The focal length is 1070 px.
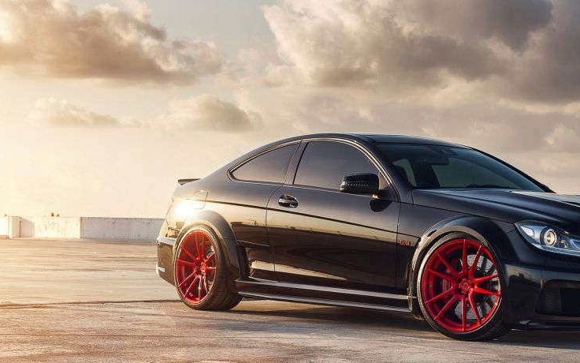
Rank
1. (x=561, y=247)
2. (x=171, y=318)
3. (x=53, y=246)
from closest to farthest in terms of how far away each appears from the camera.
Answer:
(x=561, y=247), (x=171, y=318), (x=53, y=246)

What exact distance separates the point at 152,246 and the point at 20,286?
787 inches

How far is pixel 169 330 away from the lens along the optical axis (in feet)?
25.3

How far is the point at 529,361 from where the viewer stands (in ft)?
21.5

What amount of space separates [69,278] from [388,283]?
21.7 ft

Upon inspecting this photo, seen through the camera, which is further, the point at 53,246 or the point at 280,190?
the point at 53,246

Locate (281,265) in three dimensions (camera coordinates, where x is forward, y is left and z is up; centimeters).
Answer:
(879, 7, -69)

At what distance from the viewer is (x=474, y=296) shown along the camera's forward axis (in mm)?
7542

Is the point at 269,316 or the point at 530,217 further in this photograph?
the point at 269,316

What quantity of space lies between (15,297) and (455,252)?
181 inches

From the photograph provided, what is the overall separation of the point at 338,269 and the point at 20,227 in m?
42.2

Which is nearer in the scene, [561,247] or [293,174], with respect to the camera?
[561,247]

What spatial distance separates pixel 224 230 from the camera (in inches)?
365

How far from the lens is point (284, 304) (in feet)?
34.2

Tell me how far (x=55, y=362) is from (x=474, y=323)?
302 centimetres

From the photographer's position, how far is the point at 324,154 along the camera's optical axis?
8.96 metres

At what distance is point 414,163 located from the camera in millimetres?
8628

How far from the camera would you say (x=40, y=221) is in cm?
4758

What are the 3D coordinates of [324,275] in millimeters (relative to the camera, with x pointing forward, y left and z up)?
(8417, -270, -740)

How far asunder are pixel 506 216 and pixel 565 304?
0.73 meters

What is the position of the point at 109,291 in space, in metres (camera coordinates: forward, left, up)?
(11.40, 1.91, -1.16)

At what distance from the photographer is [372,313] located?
961cm

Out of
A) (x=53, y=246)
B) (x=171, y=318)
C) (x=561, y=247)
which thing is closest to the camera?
(x=561, y=247)
